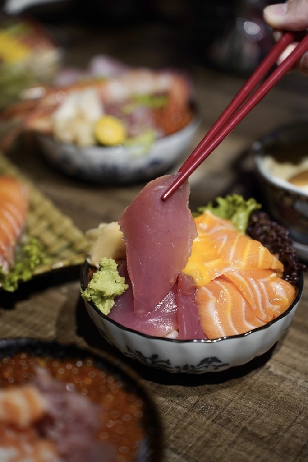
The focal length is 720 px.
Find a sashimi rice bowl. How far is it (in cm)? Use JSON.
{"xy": [192, 281], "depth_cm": 43.6}
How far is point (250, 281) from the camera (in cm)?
44.4
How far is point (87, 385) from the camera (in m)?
0.433
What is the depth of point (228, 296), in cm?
43.6
